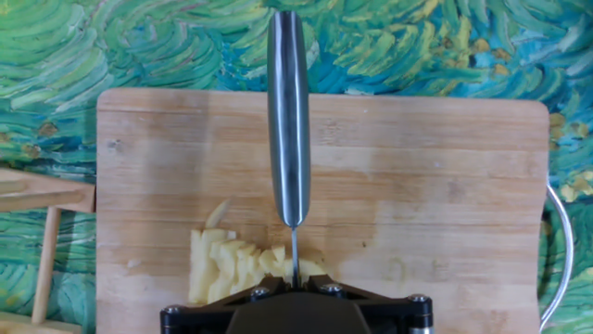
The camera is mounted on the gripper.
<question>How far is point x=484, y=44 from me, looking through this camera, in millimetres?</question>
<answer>340 millimetres</answer>
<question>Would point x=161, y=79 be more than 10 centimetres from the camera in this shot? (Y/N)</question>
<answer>Y</answer>
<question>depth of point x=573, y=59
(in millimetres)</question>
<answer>345 millimetres</answer>
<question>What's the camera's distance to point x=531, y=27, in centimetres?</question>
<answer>34.2 centimetres</answer>
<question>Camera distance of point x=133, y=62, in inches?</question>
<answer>12.7 inches</answer>
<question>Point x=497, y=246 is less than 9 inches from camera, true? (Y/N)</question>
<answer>N</answer>
